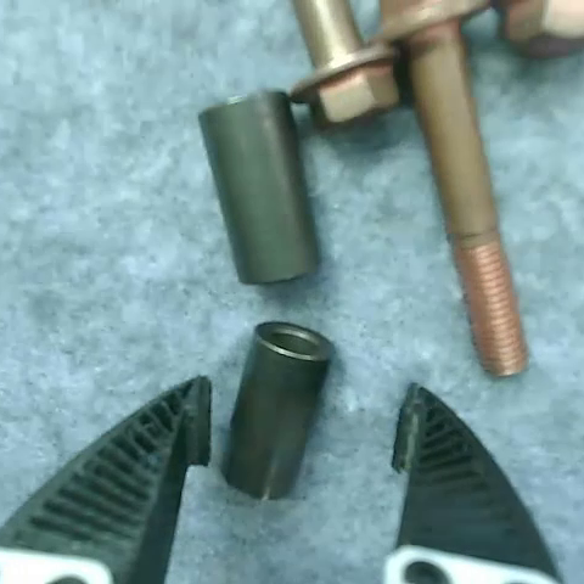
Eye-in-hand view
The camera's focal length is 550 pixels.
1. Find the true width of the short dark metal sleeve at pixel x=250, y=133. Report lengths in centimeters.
1.6 cm or so.
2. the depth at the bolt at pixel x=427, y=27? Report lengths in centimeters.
The depth is 8.8 cm.
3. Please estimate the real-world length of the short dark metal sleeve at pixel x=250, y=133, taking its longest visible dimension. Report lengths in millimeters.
Roughly 33 mm at its longest.
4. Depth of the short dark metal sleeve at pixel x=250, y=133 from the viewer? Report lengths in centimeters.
Looks like 9.6 cm.
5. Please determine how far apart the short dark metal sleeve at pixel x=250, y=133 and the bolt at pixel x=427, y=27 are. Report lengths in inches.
Estimated: 1.3 in.
